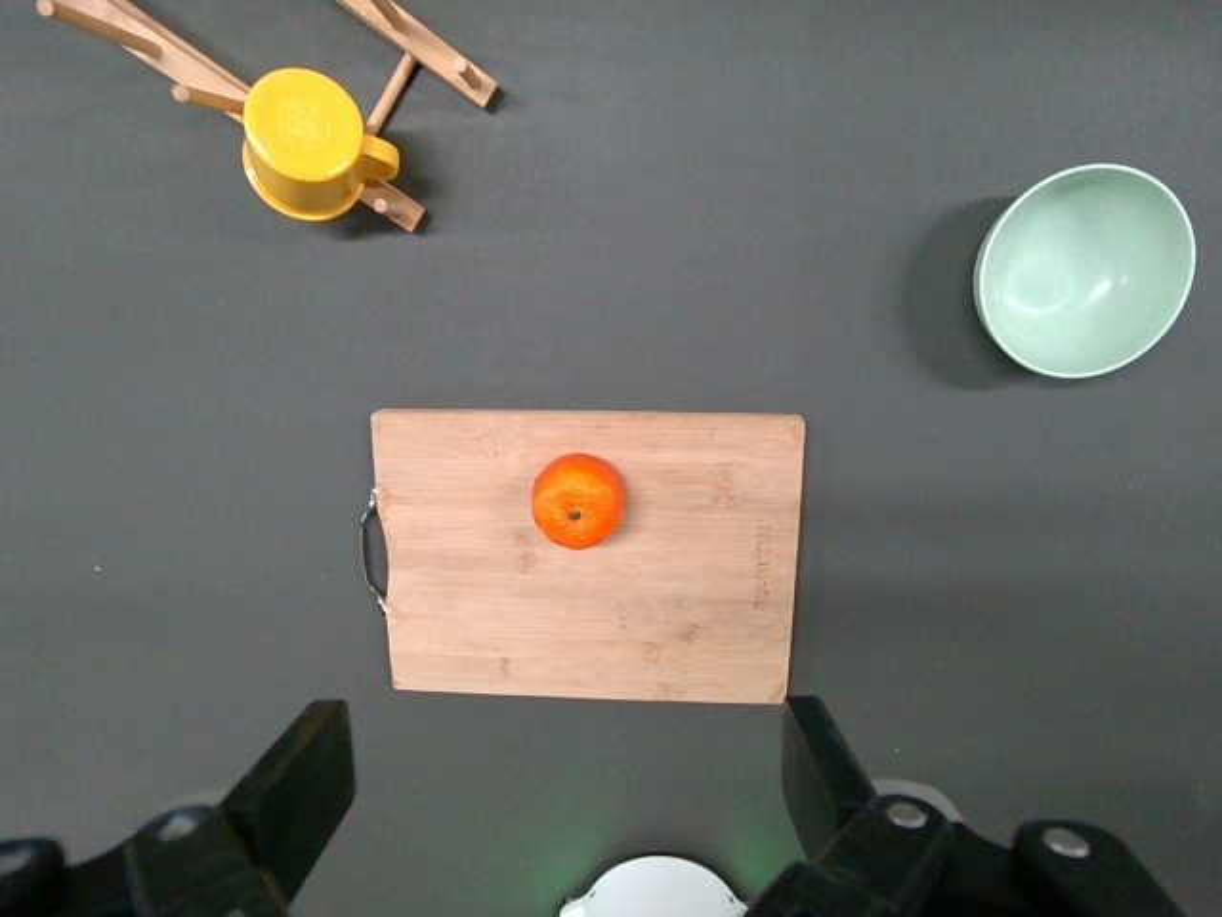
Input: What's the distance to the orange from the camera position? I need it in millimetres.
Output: Approx. 516 millimeters
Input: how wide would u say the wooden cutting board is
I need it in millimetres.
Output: Approx. 326 millimeters
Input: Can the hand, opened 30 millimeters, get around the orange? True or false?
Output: False
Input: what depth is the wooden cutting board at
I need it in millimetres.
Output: Approx. 591 millimeters
